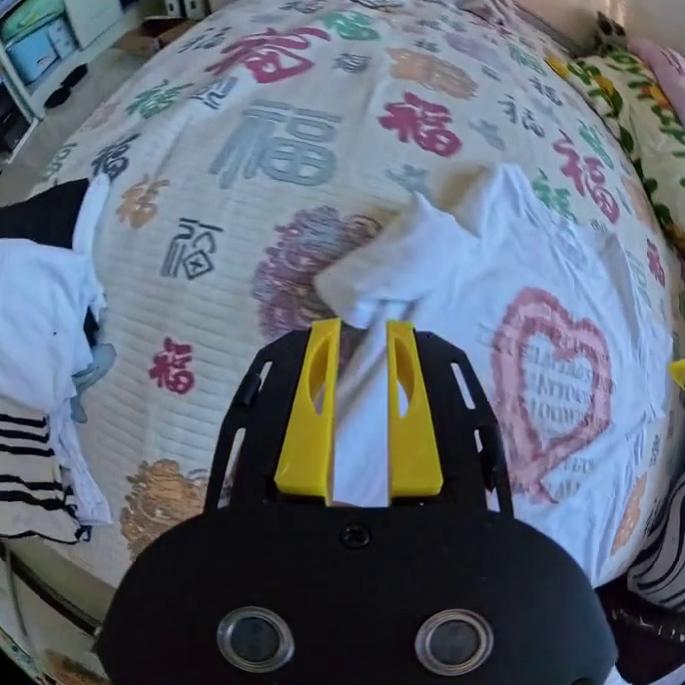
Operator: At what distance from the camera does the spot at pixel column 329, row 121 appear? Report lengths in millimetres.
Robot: 308
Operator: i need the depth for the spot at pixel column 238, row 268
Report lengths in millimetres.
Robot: 267
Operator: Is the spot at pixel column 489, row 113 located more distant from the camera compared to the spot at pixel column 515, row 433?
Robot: yes
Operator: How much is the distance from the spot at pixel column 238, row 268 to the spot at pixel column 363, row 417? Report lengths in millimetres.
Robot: 193
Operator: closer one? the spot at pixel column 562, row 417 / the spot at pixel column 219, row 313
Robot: spot at pixel column 219, row 313
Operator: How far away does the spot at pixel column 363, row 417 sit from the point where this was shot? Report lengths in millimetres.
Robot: 265
